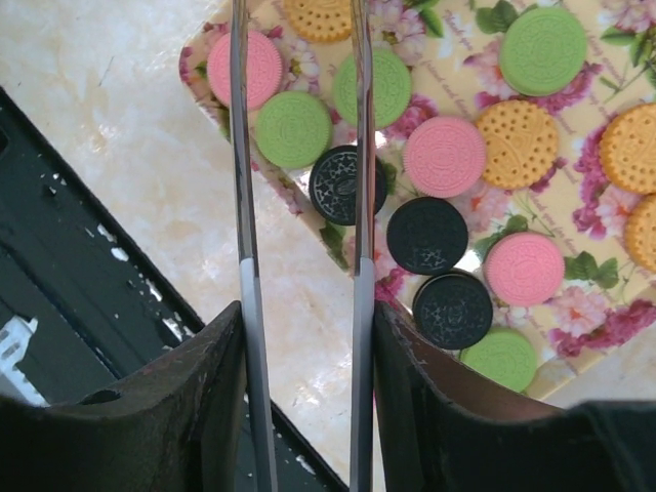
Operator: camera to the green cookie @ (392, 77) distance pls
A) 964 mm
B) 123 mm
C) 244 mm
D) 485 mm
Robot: C
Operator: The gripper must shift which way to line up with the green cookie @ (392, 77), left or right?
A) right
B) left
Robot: A
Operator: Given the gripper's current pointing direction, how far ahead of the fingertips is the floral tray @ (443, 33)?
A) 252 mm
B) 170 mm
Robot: B
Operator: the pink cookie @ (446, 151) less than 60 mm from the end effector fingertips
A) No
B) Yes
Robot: A
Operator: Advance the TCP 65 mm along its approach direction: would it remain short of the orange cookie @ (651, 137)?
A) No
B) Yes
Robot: B
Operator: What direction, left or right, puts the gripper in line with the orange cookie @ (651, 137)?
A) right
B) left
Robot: A
